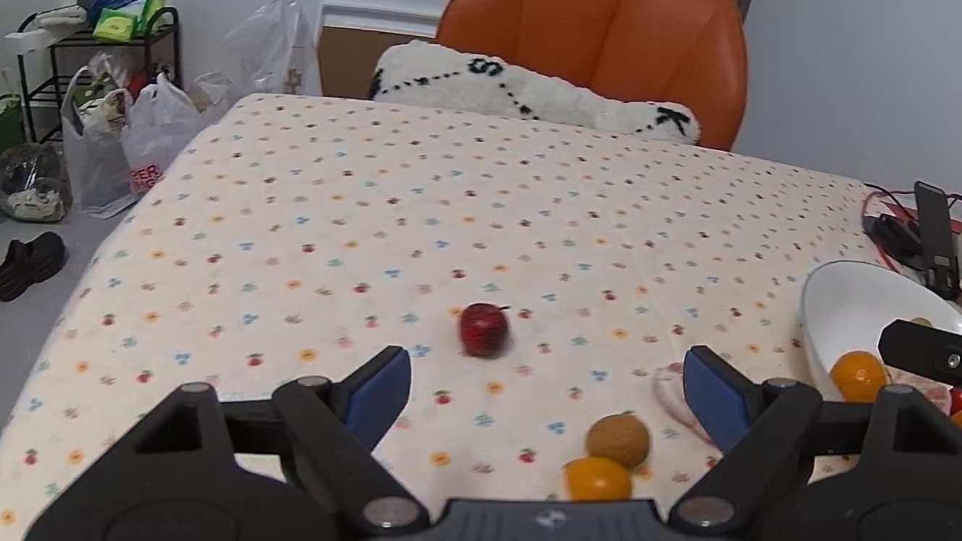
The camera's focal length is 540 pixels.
If the robot turns its camera a little to the left, does the white plate at (849, 300) move toward the middle of the view?
no

If a hand at the photo's centre reaches for the white plate at (849, 300), does it go left or right?
right

